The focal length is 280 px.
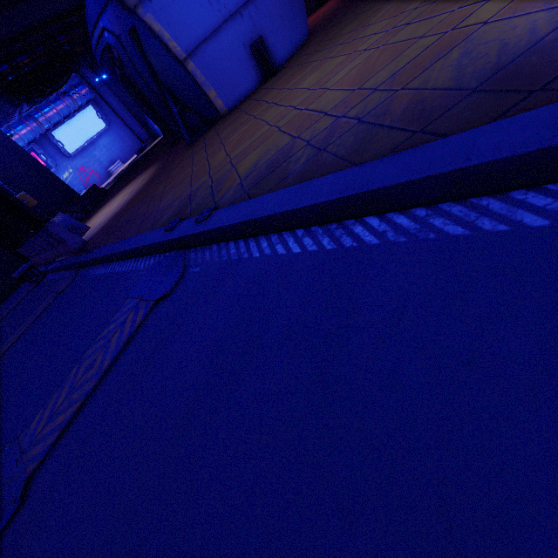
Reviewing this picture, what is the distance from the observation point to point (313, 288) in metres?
1.75

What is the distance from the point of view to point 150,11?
729cm

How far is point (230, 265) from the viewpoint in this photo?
2568 millimetres

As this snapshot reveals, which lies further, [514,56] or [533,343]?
[514,56]

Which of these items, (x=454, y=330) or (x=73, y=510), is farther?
(x=73, y=510)

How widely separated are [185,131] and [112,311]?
7.57 m

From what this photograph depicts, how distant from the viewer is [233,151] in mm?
5027

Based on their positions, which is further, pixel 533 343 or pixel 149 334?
pixel 149 334

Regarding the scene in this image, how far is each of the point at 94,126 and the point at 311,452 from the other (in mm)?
47123

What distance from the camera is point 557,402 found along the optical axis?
839 mm

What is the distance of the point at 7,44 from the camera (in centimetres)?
1769

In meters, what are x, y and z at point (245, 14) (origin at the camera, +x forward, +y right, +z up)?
(7.62, -0.92, 7.23)

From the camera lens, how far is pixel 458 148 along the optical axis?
5.20ft

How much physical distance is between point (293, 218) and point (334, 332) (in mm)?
1155

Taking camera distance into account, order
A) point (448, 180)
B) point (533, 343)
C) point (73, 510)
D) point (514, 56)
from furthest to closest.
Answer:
point (514, 56)
point (73, 510)
point (448, 180)
point (533, 343)

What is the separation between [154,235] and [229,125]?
4.51 m

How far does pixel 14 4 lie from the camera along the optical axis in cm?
1576

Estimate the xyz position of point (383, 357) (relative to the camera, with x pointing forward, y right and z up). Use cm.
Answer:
(123, 46, -34)

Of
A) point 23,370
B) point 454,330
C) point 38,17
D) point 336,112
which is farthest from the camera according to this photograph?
point 38,17

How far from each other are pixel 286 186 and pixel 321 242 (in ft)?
3.22

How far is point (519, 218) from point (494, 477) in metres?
1.08

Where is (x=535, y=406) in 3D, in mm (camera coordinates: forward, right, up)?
(860, 791, -394)

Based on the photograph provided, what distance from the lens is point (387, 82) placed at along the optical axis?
2.93 m
